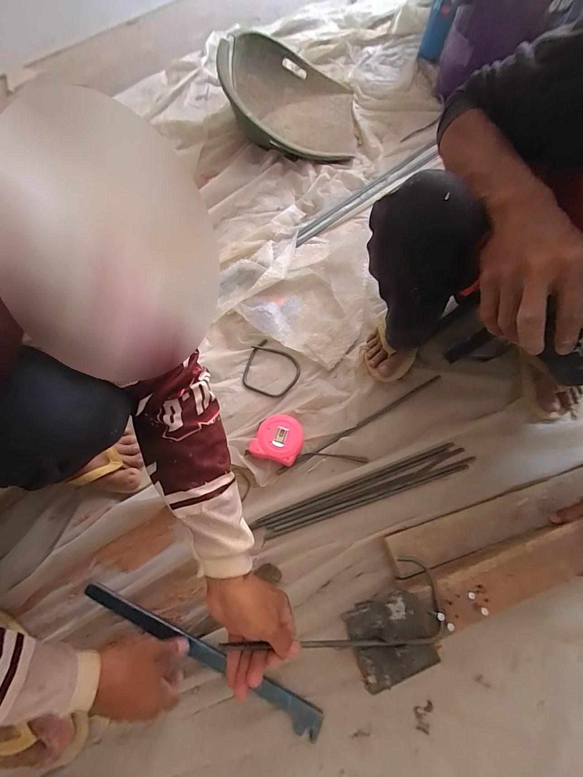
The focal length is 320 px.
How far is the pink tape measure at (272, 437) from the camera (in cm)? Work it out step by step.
Opposite edges: (256, 432), (302, 446)
Physical span across the line of sight ≈ 8.9 cm
Span in the image = √((302 − 256)² + (446 − 432)²) = 48 px
Depth = focal length × physical span / span in the image = 320 × 8.9 / 48 = 59.3 cm
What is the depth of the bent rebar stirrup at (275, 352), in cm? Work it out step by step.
Opposite edges: (247, 360), (297, 381)
Physical span across the line of sight ≈ 11.3 cm
Span in the image = √((297 − 247)² + (381 − 360)²) = 54 px
Depth = focal length × physical span / span in the image = 320 × 11.3 / 54 = 67.0 cm
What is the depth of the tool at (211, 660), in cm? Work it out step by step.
Opposite edges: (95, 583), (320, 731)
Physical span across the line of sight ≈ 38.7 cm
Span in the image = √((320 − 95)² + (731 − 583)²) = 269 px
Depth = focal length × physical span / span in the image = 320 × 38.7 / 269 = 46.0 cm
